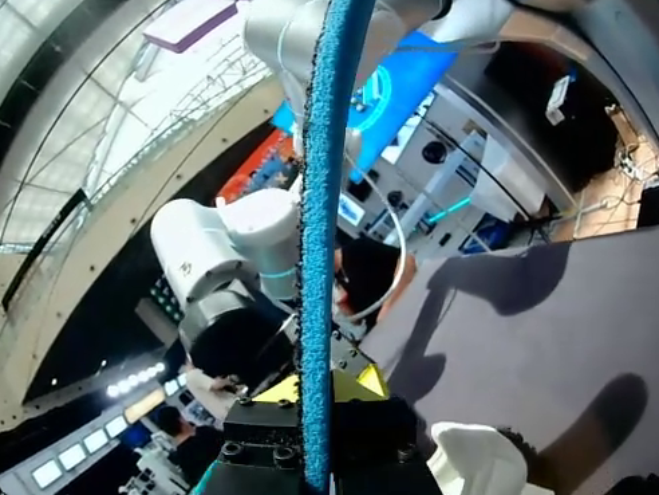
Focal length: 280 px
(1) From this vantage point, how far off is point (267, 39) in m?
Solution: 0.28 metres.
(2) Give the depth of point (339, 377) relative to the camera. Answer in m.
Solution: 0.10 metres.
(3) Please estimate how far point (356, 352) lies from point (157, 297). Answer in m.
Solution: 6.85 metres.
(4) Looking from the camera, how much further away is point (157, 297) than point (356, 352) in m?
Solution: 5.45 metres.
